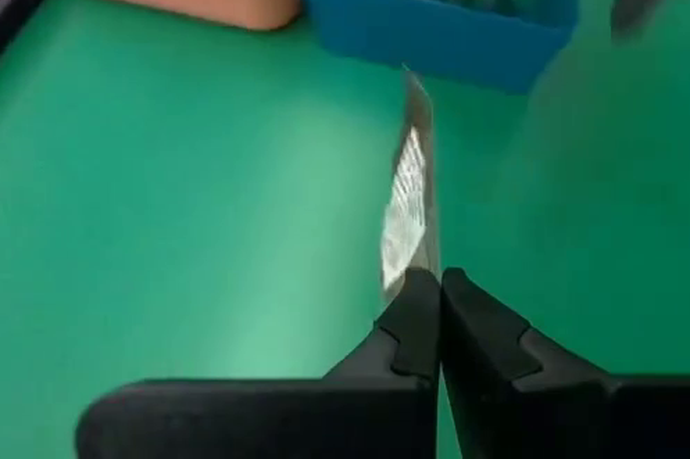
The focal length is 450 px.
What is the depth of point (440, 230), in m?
0.285
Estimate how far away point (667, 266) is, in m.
0.293
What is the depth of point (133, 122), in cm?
28.9
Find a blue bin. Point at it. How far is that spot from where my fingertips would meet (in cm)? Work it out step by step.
Where the fingertips would meet: pixel (434, 292), depth ≈ 11.0 cm
Blue bin: pixel (486, 49), depth ≈ 31.7 cm
Ahead = object depth - fingertip depth = 31.7 - 11.0 = 20.7 cm
Right of the fingertips ≈ 5.6 cm
Down from the fingertips ≈ -13.5 cm
Straight-line distance = √(ahead² + right² + down²) = √(20.7² + 5.6² + (-13.5)²) = 25.3 cm
